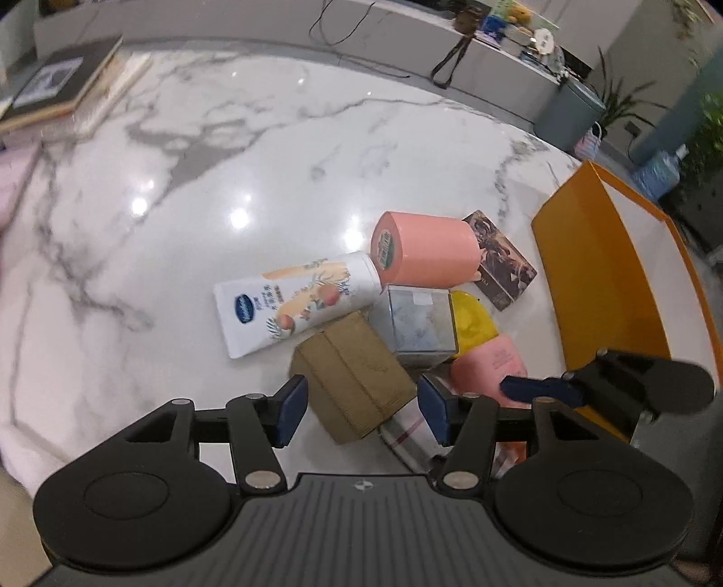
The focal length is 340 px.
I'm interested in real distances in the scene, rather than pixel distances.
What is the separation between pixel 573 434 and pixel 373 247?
0.700 ft

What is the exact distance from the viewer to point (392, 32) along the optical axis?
3.853 feet

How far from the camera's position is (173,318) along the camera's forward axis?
0.690ft

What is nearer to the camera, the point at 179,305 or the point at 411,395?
the point at 411,395

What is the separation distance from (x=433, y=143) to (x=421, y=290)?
261 mm

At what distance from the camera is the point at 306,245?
26.7 cm

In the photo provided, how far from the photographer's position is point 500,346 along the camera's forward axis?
0.223 m

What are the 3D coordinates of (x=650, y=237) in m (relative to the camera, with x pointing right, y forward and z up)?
(0.420, 0.357, 0.094)

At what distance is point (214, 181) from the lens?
27.2 centimetres

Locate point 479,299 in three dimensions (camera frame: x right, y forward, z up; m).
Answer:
(0.103, 0.291, 0.001)

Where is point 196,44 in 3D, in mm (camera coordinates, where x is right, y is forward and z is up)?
(-791, 1100, 1212)

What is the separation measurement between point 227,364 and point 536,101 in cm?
191.2

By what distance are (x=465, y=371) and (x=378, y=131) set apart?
294mm

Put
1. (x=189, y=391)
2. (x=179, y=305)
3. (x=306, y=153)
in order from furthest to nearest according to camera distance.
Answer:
(x=306, y=153)
(x=179, y=305)
(x=189, y=391)

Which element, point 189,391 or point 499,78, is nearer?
point 189,391

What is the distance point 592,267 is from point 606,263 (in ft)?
0.059

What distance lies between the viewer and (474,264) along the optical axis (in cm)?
24.8

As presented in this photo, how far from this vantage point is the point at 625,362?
0.478 ft

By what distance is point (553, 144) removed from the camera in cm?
141.9

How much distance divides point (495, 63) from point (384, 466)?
1768mm

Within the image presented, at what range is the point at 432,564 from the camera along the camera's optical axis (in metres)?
0.039

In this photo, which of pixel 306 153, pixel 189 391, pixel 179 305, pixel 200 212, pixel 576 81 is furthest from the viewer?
pixel 576 81
